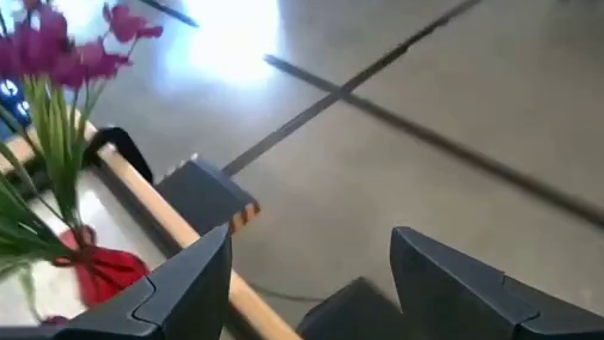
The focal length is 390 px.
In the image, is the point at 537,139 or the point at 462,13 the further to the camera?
the point at 462,13

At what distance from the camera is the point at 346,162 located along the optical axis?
5.534 feet

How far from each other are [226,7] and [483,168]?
219.1 centimetres

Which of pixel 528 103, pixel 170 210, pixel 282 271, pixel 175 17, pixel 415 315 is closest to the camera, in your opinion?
pixel 415 315

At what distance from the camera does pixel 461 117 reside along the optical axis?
5.845 ft

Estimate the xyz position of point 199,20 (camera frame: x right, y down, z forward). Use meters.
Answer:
(-0.747, -1.076, 2.791)

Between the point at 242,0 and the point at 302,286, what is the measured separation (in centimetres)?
236.0

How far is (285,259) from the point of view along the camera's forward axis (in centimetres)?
140.7

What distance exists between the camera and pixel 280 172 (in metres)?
1.69

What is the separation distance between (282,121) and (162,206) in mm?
1471

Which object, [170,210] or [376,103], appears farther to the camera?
[376,103]

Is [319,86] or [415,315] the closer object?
[415,315]

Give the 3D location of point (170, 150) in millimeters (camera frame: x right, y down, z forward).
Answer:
(-652, -97, 1886)

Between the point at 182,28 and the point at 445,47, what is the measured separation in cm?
177.7

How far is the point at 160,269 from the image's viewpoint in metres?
0.07

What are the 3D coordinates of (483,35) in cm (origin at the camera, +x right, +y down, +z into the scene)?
(100.3, -74.2, 220.3)

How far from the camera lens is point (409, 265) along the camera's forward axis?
0.314 ft

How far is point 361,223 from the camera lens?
1.47 m

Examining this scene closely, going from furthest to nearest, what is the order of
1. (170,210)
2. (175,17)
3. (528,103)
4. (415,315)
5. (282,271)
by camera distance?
(175,17)
(528,103)
(282,271)
(170,210)
(415,315)

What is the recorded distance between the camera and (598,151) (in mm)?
1544

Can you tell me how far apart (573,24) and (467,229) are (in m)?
1.51

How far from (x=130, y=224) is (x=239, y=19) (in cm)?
252.6

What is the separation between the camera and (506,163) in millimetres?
1565
